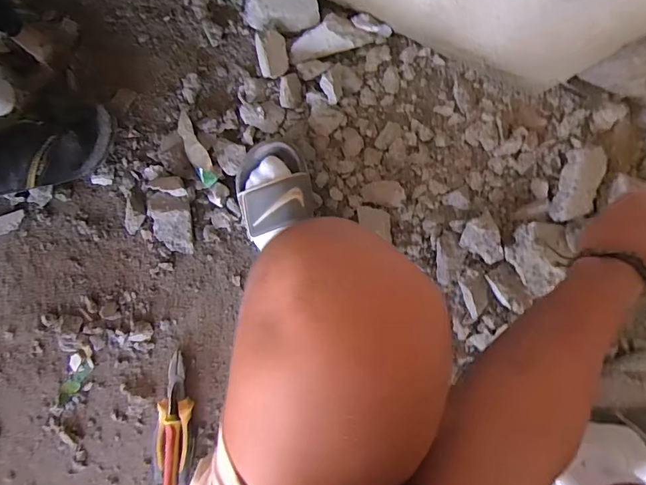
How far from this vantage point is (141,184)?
2.171 ft

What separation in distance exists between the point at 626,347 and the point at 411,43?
55.0cm

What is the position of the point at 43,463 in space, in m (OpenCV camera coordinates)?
(-0.434, 0.341, 0.660)

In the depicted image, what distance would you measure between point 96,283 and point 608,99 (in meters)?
0.81

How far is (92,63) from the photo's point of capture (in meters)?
0.65

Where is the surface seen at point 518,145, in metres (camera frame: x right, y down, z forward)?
(0.281, -0.142, 0.644)

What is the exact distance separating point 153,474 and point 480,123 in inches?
28.40

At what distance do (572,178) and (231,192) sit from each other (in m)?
0.49

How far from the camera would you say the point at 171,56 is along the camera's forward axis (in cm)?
65.0

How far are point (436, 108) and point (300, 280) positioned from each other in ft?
1.77

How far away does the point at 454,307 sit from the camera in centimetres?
67.9

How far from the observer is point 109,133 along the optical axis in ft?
2.04

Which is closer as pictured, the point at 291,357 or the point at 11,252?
the point at 291,357

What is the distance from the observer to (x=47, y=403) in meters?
0.66

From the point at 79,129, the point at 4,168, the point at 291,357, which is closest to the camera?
the point at 291,357

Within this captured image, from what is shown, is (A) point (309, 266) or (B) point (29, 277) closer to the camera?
(A) point (309, 266)

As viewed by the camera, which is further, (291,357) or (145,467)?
(145,467)

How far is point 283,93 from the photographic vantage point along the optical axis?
1.992 ft

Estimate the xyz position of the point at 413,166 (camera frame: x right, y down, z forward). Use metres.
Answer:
(0.134, -0.116, 0.657)

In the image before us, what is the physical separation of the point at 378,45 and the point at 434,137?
16.1 centimetres

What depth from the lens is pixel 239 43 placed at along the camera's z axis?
2.115 ft

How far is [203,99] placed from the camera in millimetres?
650

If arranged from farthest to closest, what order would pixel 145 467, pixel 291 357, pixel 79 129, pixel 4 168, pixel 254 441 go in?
pixel 145 467 → pixel 79 129 → pixel 4 168 → pixel 254 441 → pixel 291 357
